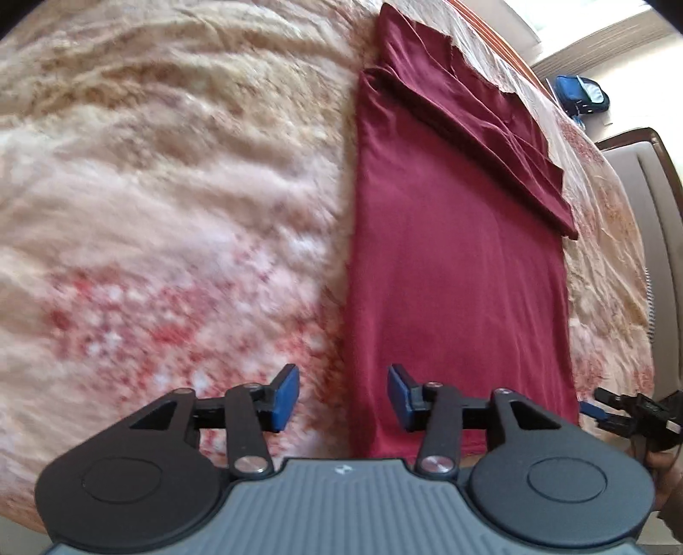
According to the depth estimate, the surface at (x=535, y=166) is 0.394 m from the camera.
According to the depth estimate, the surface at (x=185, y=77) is 0.139 m from the camera.
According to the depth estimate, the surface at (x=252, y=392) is 0.097 m from the camera.
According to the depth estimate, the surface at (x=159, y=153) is 0.122 m from the camera.
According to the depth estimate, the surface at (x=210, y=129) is 0.142 m from the camera.
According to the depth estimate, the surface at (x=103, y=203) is 0.102 m from the camera.
